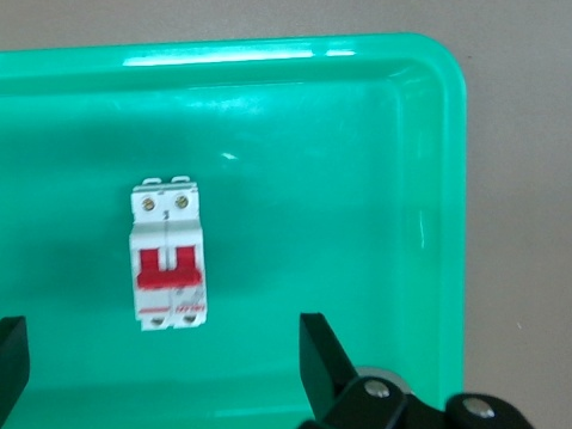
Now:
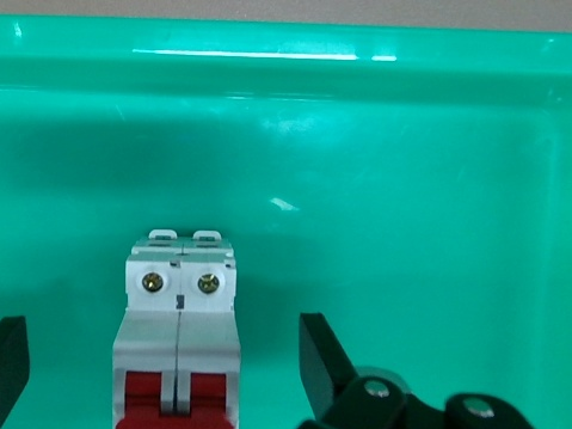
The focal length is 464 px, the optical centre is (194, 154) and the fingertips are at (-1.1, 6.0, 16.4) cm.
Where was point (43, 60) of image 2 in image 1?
[63, 75]
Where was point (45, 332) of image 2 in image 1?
[79, 256]
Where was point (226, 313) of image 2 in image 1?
[194, 219]
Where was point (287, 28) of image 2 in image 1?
[218, 43]
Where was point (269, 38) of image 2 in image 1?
[208, 51]
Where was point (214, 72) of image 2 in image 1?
[175, 74]
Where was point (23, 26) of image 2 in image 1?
[48, 56]
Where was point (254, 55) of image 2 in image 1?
[200, 62]
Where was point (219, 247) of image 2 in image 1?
[187, 183]
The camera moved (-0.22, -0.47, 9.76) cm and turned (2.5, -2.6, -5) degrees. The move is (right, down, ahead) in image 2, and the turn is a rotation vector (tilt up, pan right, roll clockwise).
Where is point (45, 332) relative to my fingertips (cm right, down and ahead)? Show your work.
Match in image 1: (79, 256)
Lens distortion: small
Corrected for the turn = (79, 256) rotated by (-2.5, 2.6, 5) degrees = (91, 267)
Disparity in y = 267 - 332 = -65 px
Pixels from centre = 267 - 154 = 113 px
Depth = (focal length * move down - pixels from centre * move ahead) / disparity = (464 * (-0.47) - 113 * 9.76) / (-65) = (-218.08 - 1102.88) / (-65) = -1320.96 / (-65) = 20.3 cm
Right of the camera = (x - centre x) * depth / focal length = (45 - 194) * 20.3 / 464 = -6.5 cm
Down from the camera = (y - centre y) * depth / focal length = (332 - 154) * 20.3 / 464 = 7.8 cm
From the fingertips = (right, down, depth) - fingertips = (-6.5, 7.8, 20.3) - (-1.1, 6.0, 16.4) = (-5.4, 1.8, 3.9) cm
Would the fingertips close on that exact spot? no
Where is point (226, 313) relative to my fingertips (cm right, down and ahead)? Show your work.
Match in image 1: (194, 219)
Lens distortion: small
Corrected for the turn = (194, 219) rotated by (-2.5, 2.6, 5) degrees = (209, 240)
Disparity in y = 240 - 313 = -73 px
Pixels from centre = 240 - 154 = 86 px
Depth = (focal length * move down - pixels from centre * move ahead) / disparity = (464 * (-0.47) - 86 * 9.76) / (-73) = (-218.08 - 839.36) / (-73) = -1057.44 / (-73) = 14.5 cm
Right of the camera = (x - centre x) * depth / focal length = (226 - 194) * 14.5 / 464 = 1.0 cm
Down from the camera = (y - centre y) * depth / focal length = (313 - 154) * 14.5 / 464 = 5.0 cm
From the fingertips = (right, down, depth) - fingertips = (1.0, 5.0, 14.5) - (-1.1, 6.0, 16.4) = (2.1, -1.0, -1.9) cm
Would the fingertips close on that exact spot? maybe
